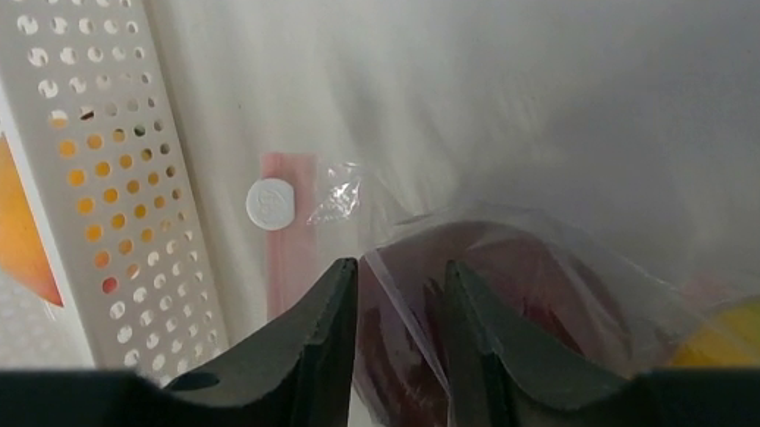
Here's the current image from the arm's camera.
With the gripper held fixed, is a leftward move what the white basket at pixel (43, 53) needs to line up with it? No
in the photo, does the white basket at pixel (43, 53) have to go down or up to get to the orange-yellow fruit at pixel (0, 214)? Down
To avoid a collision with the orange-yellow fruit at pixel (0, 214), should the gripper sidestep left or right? Right
